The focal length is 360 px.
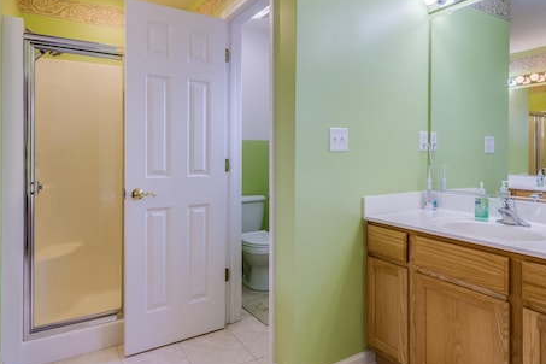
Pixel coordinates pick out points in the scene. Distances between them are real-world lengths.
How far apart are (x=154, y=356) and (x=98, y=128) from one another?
148 cm

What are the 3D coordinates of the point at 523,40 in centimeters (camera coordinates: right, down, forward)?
(132, -74, 175)

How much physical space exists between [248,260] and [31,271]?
4.83ft

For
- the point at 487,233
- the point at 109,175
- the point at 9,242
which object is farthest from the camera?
the point at 109,175

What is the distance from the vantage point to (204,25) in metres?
2.25

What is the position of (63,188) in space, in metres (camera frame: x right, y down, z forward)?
(-1.36, 0.03, 2.48)

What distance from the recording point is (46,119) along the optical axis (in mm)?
2299

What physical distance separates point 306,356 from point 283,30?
1.57 m

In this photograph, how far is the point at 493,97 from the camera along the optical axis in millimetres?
1909

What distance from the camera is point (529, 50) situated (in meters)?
1.74

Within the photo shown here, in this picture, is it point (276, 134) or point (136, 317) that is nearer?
point (276, 134)

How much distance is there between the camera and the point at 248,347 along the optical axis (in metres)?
2.22

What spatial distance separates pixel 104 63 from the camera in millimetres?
2436

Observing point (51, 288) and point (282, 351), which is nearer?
point (282, 351)

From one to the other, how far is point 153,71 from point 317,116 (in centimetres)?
105

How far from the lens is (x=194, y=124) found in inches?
89.9

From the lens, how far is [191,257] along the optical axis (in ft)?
7.63

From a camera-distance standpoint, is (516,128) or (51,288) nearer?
(516,128)

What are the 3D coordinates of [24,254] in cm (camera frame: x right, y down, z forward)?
(-133, 38, 209)

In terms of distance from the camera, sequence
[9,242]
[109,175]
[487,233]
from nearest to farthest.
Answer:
[487,233] → [9,242] → [109,175]

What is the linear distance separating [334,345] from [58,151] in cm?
202

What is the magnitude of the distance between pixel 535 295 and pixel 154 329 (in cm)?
194

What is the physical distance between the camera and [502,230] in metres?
1.61
